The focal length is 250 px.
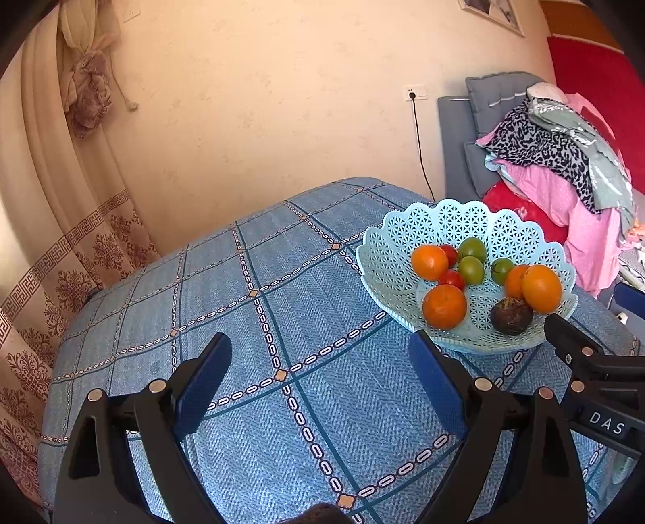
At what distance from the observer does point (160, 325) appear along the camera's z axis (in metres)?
0.298

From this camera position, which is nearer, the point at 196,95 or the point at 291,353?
the point at 291,353

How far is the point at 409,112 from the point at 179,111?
1.154 metres

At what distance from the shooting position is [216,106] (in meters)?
0.827

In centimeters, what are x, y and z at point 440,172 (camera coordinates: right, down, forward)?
(76.9, -59.9, 137.1)

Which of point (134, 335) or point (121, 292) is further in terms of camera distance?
point (121, 292)

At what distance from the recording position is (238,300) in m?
0.308

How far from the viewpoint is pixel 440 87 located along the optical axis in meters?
1.070

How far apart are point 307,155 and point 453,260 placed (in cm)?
99.9

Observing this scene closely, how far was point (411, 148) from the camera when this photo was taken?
122.7cm

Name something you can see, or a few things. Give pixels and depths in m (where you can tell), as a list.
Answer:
- blue checked tablecloth [258, 323]: 0.272 m
- pale blue lattice basket [387, 274]: 0.239 m
- patterned beige curtain [61, 258]
- dark brown fruit [511, 315]: 0.152 m

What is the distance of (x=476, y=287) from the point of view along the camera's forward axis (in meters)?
0.218

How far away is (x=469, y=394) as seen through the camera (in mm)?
65

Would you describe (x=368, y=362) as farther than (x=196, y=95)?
No

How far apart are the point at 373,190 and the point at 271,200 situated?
768 millimetres

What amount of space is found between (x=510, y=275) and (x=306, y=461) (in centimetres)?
23.5

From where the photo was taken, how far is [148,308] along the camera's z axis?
0.334m

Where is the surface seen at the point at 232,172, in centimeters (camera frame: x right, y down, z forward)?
(-38.7, -41.7, 99.8)
